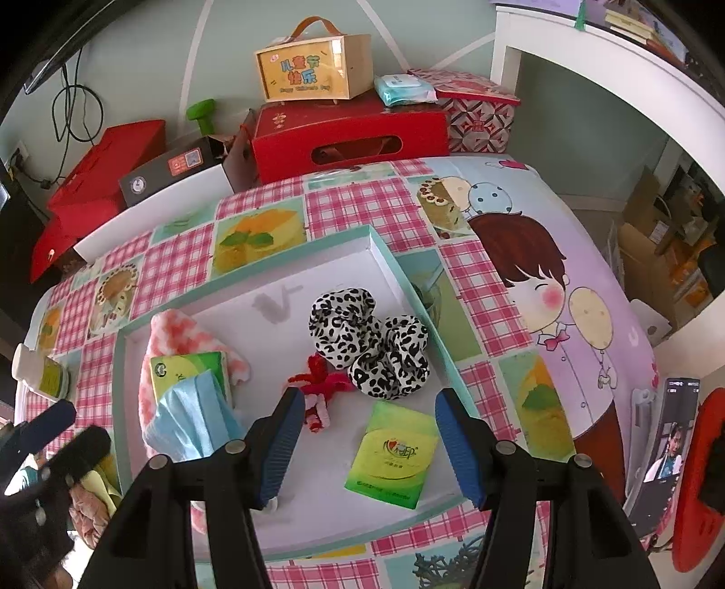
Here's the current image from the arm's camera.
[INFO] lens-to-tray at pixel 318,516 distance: 158 millimeters
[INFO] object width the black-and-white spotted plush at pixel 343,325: 50 millimeters
